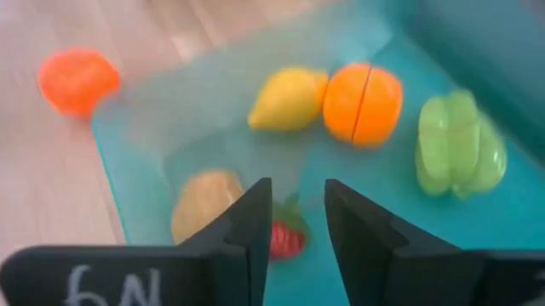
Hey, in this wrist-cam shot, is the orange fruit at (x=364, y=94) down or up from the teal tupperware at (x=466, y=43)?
down
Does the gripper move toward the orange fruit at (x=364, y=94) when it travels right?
Yep
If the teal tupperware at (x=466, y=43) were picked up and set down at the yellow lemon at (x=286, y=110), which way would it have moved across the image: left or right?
left
